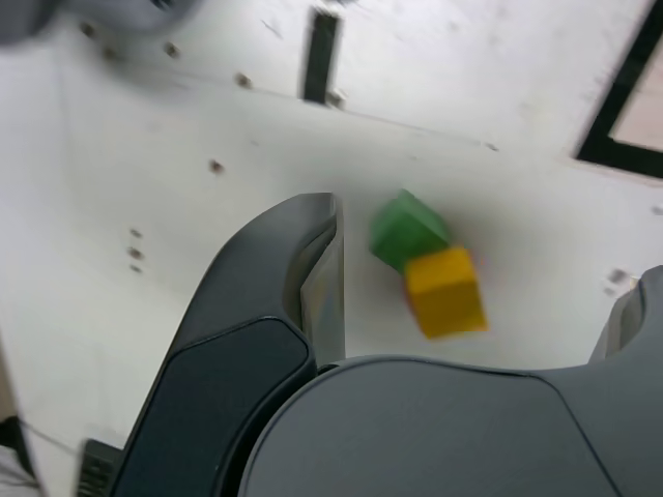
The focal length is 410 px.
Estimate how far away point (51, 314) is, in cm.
39.2
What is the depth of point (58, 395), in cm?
44.8
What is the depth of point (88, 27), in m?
0.264
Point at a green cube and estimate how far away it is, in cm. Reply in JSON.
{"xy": [406, 230], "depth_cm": 26.8}
